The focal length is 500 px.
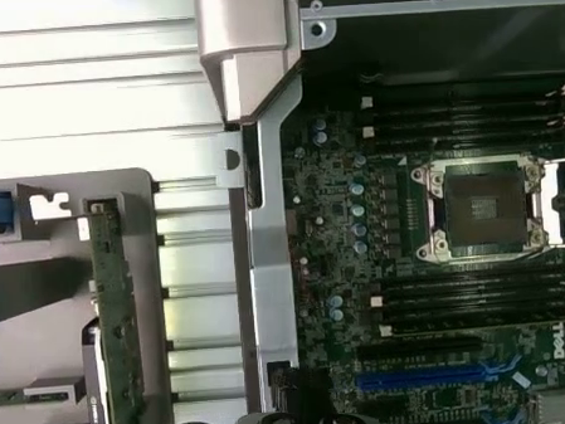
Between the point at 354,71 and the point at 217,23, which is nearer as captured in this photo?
the point at 217,23

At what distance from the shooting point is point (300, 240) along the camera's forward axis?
0.351 meters

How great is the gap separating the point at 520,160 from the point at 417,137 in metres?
0.077

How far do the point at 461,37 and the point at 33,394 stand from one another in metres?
0.353

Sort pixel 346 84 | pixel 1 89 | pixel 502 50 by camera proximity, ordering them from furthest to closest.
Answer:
1. pixel 1 89
2. pixel 346 84
3. pixel 502 50

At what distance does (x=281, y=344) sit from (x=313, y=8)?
138mm

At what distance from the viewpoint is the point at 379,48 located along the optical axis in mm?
265

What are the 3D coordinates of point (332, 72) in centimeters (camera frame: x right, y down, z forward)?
(3.2, -8.7, 31.6)

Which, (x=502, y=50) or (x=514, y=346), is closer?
(x=502, y=50)

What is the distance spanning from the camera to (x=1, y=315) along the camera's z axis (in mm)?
249

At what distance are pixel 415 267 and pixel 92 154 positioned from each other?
251mm

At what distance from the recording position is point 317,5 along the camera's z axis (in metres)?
0.206

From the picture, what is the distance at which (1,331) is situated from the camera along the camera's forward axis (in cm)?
35.8

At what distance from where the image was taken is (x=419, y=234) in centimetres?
35.4

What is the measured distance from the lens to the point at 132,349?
331mm

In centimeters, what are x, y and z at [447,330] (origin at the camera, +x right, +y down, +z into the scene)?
(11.8, 8.5, 35.0)

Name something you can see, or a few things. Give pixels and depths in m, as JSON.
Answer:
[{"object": "green strip", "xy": [112, 321], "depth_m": 0.300}, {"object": "motherboard", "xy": [480, 308], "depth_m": 0.353}]

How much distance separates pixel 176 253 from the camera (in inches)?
14.55
